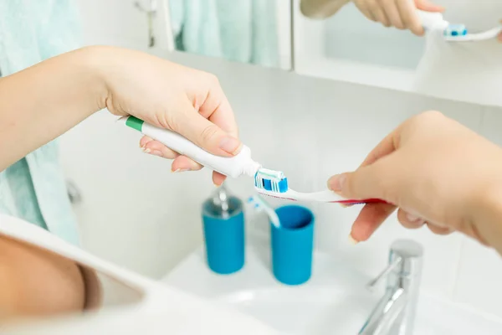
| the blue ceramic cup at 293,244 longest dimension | 13.0 centimetres. |
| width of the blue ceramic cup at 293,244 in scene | 6.8 centimetres. |
